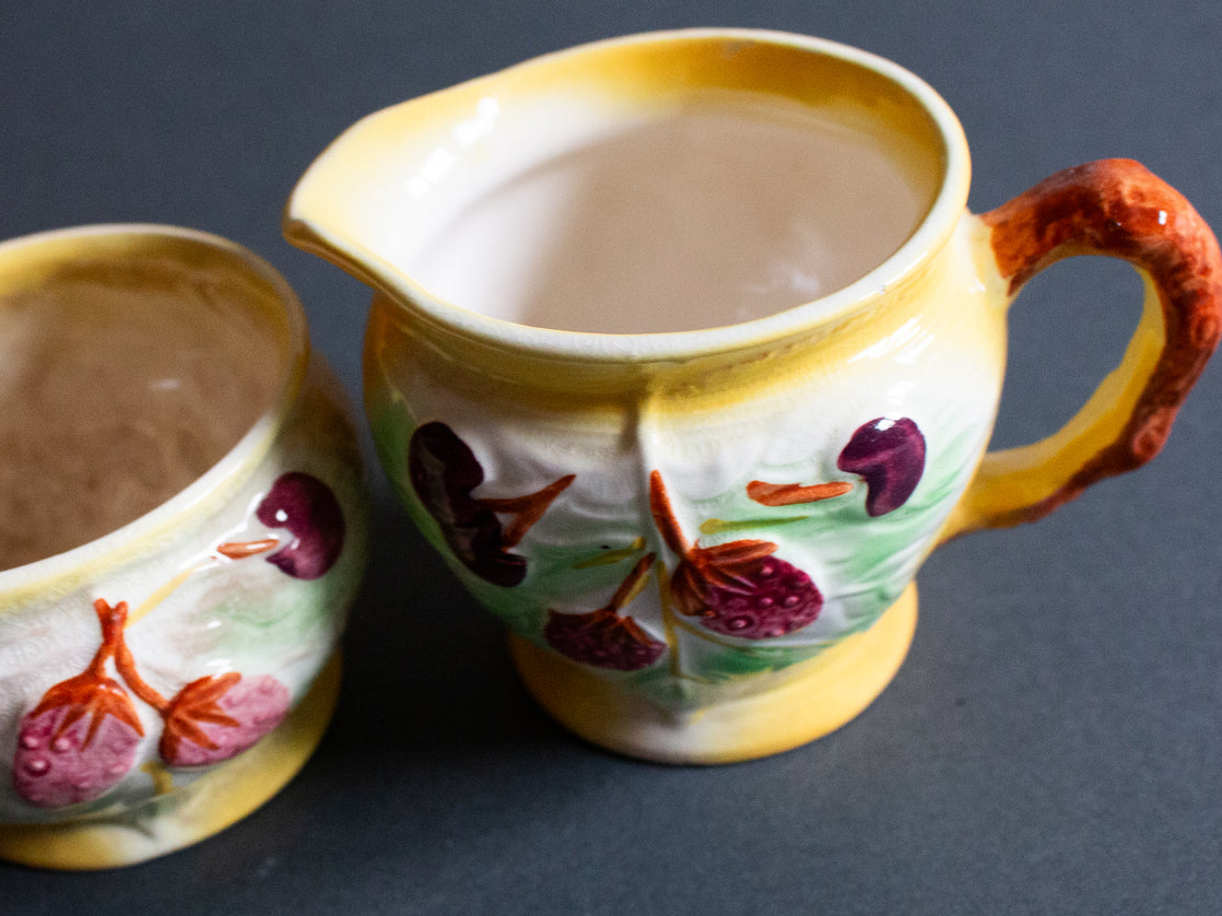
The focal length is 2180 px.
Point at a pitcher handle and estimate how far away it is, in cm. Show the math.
Location: (1150, 352)
Endpoints: (1052, 511), (1150, 173)
Span in the image = sqrt((1150 - 1052)^2 + (511 - 173)^2) = 352 px
Physical span: about 4.7 cm
Distance = focal length * physical span / span in the image = 2180 * 4.7 / 352 = 29.1 cm
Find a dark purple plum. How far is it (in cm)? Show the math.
Location: (468, 512)
Endpoints: (412, 433), (526, 575)
Span in the image = sqrt((526 - 412)^2 + (575 - 433)^2) = 182 px
Physical span: about 2.4 cm
Distance = focal length * physical span / span in the image = 2180 * 2.4 / 182 = 28.7 cm
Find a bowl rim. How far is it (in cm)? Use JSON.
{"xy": [30, 573], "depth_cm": 27.9}
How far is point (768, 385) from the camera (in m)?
0.27
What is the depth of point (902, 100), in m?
0.30
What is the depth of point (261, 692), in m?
0.30
